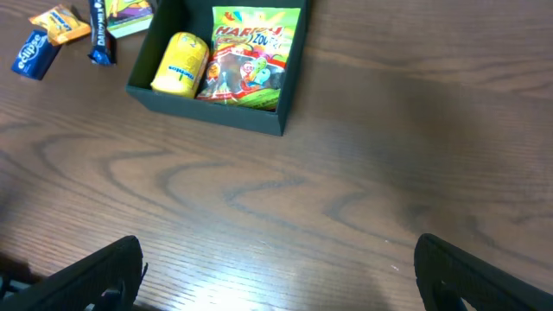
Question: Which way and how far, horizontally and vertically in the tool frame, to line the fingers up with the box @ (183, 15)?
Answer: 14.4 cm left, then 8.7 cm up

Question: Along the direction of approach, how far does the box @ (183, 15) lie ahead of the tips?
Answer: 41.2 cm

